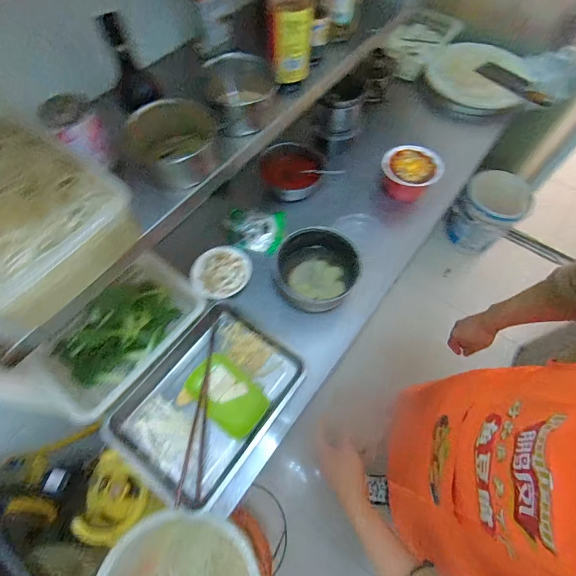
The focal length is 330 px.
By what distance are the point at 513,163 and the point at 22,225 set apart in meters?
1.845

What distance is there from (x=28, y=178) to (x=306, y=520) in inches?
54.66

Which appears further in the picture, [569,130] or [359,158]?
[569,130]

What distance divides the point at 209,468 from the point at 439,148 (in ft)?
4.128

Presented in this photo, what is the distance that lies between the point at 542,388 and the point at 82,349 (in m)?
0.835

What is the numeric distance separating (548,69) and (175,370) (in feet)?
5.473

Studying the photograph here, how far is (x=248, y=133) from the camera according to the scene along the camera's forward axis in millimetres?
575

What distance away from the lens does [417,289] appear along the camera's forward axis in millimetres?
1816

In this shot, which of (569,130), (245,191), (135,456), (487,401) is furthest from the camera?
(569,130)

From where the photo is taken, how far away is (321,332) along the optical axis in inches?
34.28

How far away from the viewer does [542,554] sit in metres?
0.290

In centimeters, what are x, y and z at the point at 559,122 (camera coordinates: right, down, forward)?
(115.0, -70.2, 140.9)

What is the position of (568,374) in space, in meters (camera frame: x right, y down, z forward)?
(0.292, 0.090, 0.347)

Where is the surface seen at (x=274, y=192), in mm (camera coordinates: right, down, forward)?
(-39, -278, 972)

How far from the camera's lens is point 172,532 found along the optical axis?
85.9 centimetres

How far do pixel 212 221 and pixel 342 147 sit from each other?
1.546 feet

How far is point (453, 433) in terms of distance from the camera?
0.546m

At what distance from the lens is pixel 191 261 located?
86.8 cm

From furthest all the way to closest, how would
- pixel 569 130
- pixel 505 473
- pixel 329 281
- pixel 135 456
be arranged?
pixel 569 130 > pixel 329 281 > pixel 135 456 > pixel 505 473

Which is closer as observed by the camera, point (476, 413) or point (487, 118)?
point (476, 413)

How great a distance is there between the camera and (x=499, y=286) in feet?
5.633

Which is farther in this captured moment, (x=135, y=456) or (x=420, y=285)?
(x=420, y=285)

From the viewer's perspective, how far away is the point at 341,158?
1.037 m
